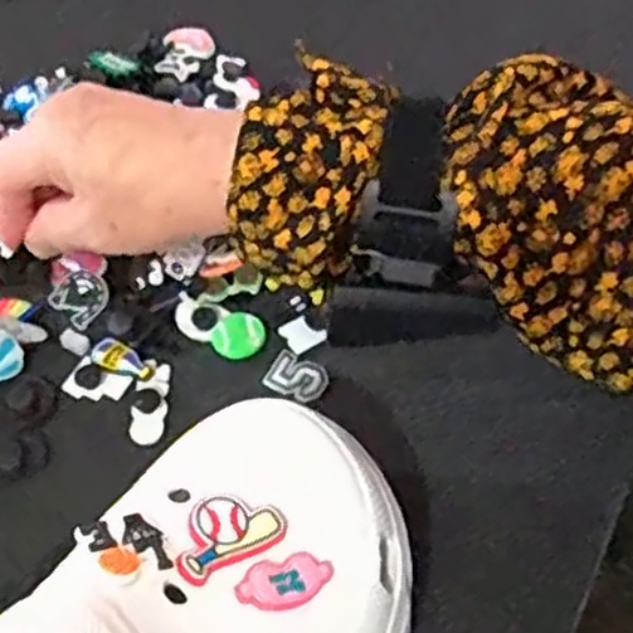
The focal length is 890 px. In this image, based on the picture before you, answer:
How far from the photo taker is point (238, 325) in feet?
1.31

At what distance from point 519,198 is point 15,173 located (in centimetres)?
19.9

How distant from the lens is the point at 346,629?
26.4cm

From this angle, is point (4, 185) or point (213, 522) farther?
point (4, 185)

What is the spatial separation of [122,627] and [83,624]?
0.01m

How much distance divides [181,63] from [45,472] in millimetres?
246

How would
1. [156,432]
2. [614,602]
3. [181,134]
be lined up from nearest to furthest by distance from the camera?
[181,134], [156,432], [614,602]

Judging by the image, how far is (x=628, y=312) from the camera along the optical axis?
30.7cm

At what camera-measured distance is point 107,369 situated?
1.263 ft

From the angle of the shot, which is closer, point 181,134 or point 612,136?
point 612,136

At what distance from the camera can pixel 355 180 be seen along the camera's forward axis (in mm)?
312

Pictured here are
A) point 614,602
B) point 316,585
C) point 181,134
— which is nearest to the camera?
point 316,585

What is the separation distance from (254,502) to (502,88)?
0.16m

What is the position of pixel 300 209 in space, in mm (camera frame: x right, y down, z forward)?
(-6, -39, 325)

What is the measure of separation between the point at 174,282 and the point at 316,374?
0.267ft

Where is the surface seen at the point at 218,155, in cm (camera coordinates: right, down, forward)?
(-3.6, -5.9, 33.1)

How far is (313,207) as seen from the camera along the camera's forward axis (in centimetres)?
32.4

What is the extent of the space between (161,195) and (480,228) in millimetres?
119

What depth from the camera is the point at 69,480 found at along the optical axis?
36.4cm

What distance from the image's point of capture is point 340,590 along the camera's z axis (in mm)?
267

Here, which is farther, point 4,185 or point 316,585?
point 4,185

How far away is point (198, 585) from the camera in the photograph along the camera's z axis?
249 mm

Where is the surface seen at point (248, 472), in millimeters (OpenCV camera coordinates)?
(-22, 50, 282)
